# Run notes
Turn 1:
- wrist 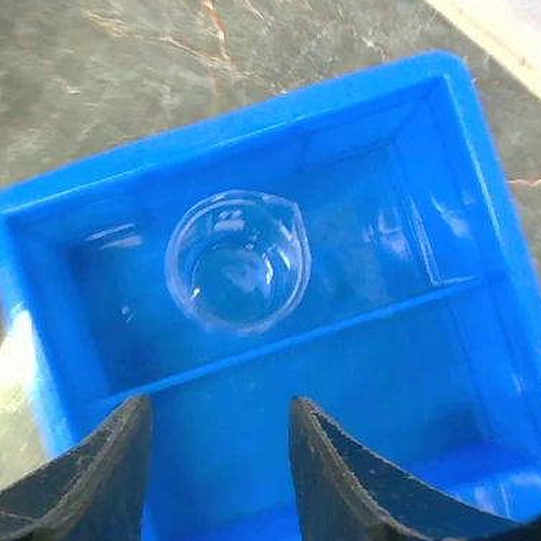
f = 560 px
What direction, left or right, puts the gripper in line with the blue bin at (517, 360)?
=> right
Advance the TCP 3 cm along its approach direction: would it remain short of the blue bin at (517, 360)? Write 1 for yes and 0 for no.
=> 1
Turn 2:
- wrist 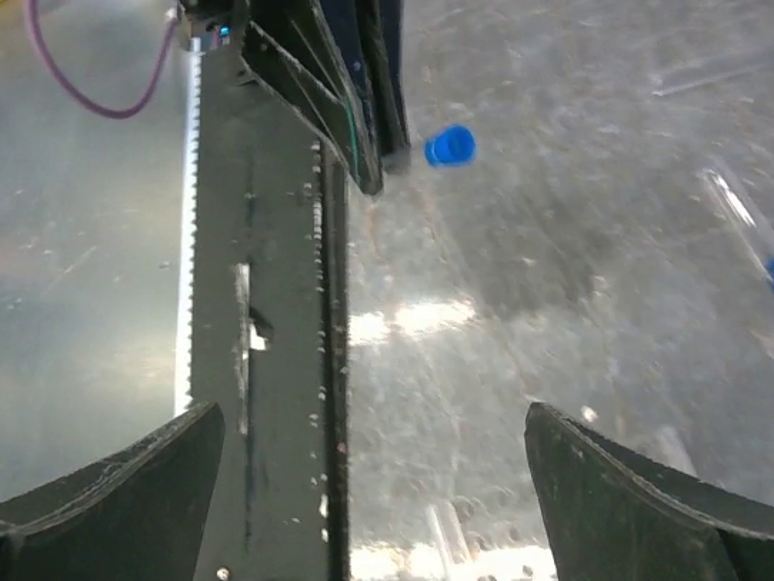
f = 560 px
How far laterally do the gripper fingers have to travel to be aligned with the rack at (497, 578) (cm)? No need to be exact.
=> 7 cm right
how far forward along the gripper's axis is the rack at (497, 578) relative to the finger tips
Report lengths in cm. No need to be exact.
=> approximately 2 cm
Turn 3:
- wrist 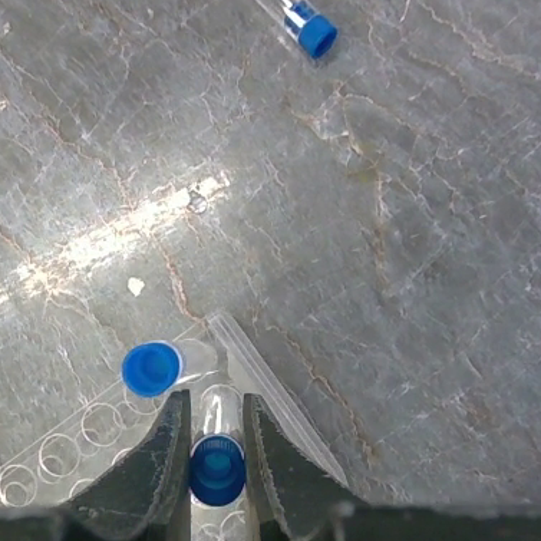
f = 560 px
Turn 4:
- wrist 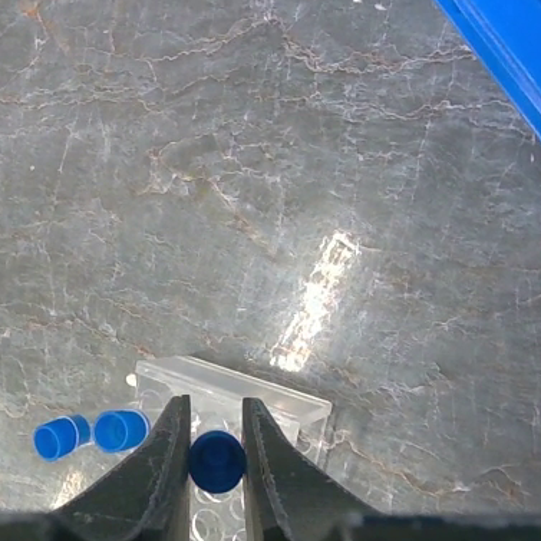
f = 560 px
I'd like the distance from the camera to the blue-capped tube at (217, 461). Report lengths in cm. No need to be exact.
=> approximately 12 cm
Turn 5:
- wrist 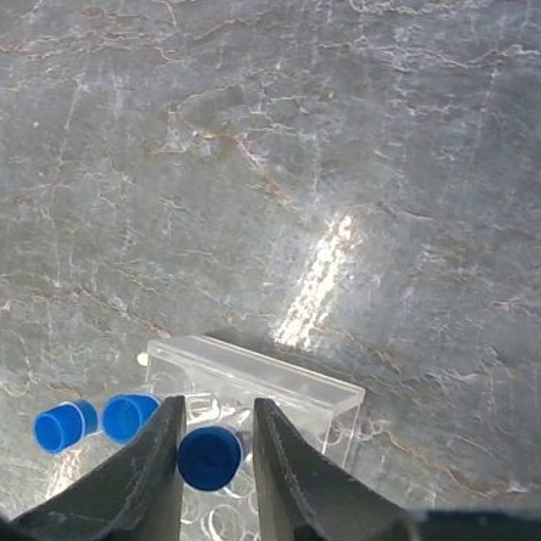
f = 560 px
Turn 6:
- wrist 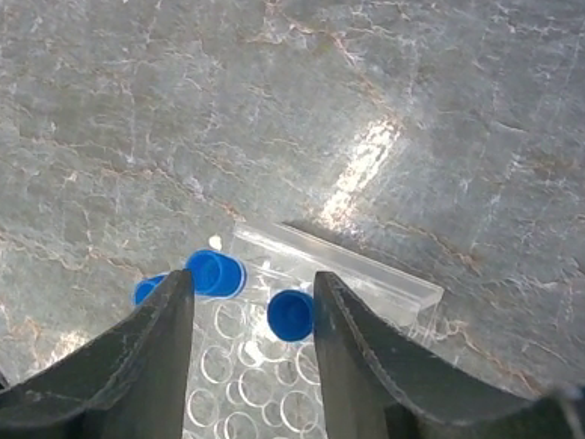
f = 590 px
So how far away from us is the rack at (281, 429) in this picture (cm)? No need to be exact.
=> approximately 25 cm
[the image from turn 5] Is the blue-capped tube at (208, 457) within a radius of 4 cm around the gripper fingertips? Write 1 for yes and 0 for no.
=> 1
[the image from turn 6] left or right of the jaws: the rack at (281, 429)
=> right
